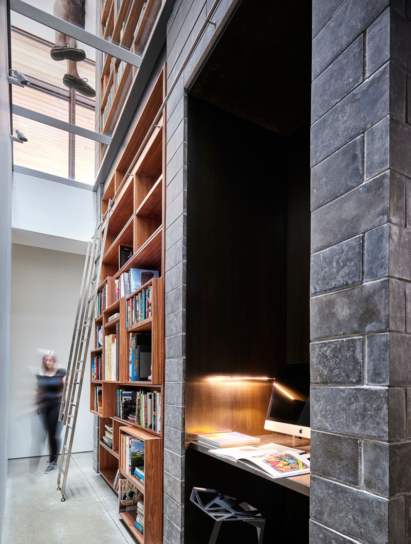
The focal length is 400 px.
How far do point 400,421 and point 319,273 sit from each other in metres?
0.39

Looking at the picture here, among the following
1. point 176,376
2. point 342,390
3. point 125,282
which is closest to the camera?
point 342,390

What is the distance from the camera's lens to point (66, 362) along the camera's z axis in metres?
5.23

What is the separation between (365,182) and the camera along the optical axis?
0.92 metres

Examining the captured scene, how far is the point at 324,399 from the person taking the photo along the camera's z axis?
987 mm

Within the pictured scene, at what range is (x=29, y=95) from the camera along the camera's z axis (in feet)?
11.7

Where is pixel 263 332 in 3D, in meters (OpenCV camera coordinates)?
(0.30, 0.32, 2.12)

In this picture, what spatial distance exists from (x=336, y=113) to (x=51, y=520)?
125 inches

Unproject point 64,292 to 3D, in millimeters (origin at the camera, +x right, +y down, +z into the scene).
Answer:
(-1872, 274, 5387)

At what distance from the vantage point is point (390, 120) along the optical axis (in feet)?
2.87

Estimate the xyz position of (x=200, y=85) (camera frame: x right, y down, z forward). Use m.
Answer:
(-0.03, -0.93, 2.01)

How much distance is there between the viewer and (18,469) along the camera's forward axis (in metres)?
4.32

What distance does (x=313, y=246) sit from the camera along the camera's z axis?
1.07m

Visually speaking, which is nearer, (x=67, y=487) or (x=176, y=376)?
(x=176, y=376)

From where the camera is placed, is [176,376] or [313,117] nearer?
[313,117]

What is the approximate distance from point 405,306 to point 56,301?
16.6ft

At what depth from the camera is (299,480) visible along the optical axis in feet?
3.89

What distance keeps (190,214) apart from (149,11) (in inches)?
58.6

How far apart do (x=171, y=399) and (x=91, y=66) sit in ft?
9.20

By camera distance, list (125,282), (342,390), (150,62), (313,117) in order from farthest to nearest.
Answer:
(125,282) > (150,62) > (313,117) > (342,390)

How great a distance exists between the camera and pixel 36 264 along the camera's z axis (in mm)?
5262

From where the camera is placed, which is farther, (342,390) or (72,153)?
(72,153)

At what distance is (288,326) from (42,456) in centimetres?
413
